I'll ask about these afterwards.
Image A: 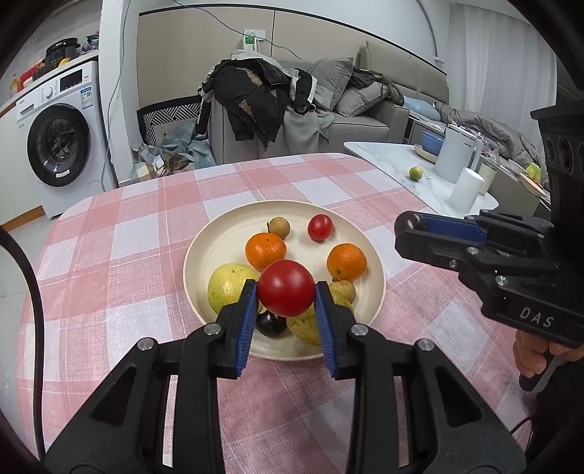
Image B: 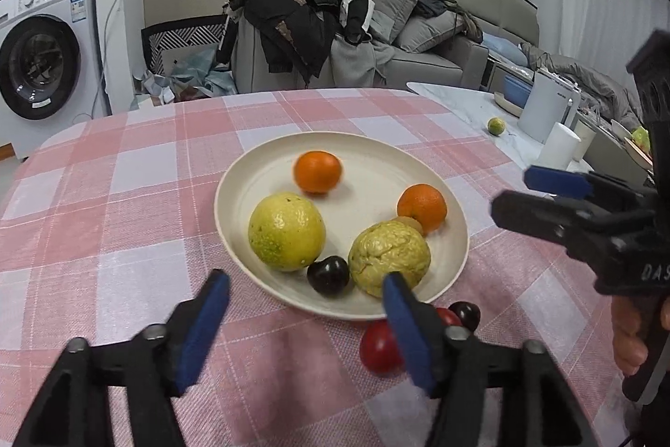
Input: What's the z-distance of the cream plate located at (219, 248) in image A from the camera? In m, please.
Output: It's 0.238 metres away.
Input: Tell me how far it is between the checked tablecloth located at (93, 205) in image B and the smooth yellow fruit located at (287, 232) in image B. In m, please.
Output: roughly 0.192 metres
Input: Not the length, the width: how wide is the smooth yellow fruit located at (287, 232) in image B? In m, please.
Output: Around 0.045 metres, I'd say.
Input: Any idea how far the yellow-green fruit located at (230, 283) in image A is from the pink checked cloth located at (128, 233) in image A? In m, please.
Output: Best guess: 0.200 metres.
